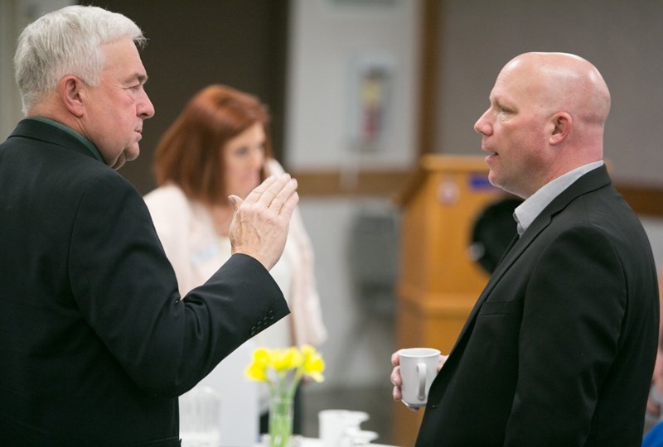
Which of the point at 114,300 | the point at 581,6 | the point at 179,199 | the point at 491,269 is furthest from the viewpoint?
the point at 581,6

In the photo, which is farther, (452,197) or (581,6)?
(581,6)

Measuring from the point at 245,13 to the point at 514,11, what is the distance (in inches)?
77.9

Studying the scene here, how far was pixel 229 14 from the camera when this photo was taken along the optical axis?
1224 cm

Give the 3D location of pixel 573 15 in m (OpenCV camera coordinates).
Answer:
(1.57, -1.35, 12.20)

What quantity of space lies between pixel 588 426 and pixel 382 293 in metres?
10.3

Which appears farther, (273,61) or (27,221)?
(273,61)

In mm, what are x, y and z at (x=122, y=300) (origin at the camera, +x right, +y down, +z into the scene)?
(-334, 124, 2996)

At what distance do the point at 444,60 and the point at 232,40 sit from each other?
2208 mm

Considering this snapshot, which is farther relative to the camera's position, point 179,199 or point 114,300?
point 179,199

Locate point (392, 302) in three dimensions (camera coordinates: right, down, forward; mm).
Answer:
(442, 574, 13633)

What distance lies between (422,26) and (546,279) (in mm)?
10588

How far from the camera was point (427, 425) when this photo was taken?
12.2 ft

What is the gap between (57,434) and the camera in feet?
10.4

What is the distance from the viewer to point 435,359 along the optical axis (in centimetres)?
389

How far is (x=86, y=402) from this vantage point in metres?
3.14

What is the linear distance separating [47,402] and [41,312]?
0.16m

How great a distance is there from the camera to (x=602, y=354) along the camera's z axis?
325cm

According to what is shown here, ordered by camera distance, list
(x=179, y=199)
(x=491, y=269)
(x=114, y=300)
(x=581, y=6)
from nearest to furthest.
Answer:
1. (x=114, y=300)
2. (x=179, y=199)
3. (x=491, y=269)
4. (x=581, y=6)

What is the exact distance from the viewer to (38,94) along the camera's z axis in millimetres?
3307

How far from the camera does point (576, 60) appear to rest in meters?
3.63

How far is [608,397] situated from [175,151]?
3.45m

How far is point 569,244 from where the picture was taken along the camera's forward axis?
130 inches
